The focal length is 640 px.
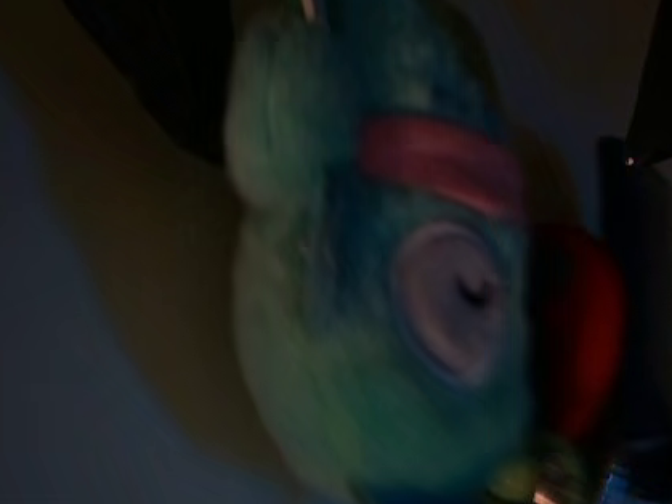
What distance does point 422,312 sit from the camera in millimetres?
80

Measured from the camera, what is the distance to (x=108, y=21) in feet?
0.24

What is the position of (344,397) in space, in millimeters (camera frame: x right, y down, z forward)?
(1, 18, 78)

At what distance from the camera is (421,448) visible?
8.2 cm

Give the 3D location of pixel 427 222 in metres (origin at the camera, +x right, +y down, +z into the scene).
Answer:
(0.012, -0.004, 0.082)

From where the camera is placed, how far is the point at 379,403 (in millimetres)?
79

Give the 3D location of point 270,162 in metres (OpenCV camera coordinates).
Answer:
(-0.008, -0.010, 0.075)

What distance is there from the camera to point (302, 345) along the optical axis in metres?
0.08

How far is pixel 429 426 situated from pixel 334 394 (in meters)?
0.01

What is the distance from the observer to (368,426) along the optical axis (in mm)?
79

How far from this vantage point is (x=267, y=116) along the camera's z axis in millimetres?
75

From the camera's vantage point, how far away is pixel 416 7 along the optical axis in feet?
0.29

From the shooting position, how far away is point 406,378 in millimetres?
79
